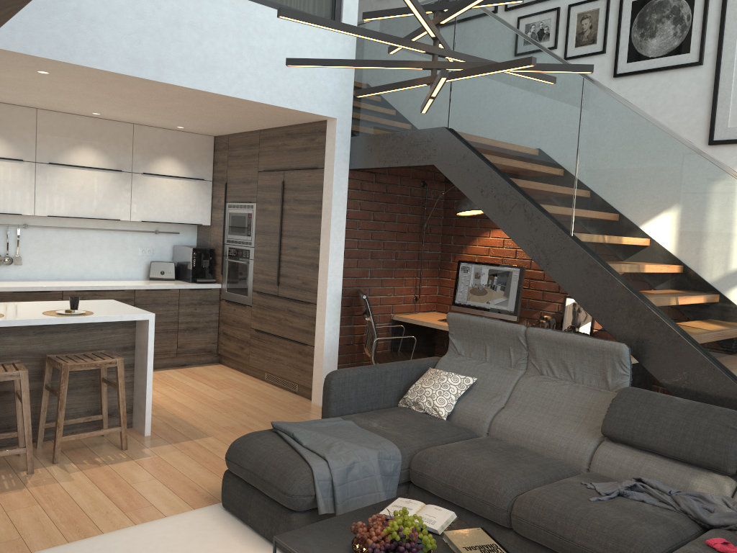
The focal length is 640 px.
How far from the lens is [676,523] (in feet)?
8.46

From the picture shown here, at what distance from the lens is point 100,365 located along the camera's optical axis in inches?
156

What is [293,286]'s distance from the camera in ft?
18.7

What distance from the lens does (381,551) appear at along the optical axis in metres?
2.23

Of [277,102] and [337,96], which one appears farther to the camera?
[337,96]

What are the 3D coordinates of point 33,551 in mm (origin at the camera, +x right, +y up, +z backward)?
(-1483, -1215, -2825)

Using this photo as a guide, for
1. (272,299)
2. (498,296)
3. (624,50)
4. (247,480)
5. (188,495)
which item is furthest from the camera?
(272,299)

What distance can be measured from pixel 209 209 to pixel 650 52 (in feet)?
14.5

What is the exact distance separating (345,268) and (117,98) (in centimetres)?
224

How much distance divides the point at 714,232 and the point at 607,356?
2.75 ft

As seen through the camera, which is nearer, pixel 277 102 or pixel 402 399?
pixel 402 399

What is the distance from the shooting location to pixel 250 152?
6236 millimetres

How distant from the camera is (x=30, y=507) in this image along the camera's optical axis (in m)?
3.24

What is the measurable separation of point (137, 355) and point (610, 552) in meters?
3.30

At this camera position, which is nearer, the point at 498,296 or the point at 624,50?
the point at 624,50

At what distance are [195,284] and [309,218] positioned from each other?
1726 millimetres

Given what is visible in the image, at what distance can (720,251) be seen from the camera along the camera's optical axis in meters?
3.22

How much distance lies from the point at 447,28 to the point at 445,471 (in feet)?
10.2

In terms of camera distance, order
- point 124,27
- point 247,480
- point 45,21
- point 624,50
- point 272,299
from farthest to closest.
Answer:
point 272,299, point 624,50, point 124,27, point 45,21, point 247,480

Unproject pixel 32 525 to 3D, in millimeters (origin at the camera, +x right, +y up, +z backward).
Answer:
(-1607, -1191, -3048)

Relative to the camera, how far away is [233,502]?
3222 mm

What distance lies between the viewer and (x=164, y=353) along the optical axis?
635 cm

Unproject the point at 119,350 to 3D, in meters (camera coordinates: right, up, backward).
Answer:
(-1.73, -0.51, -4.44)
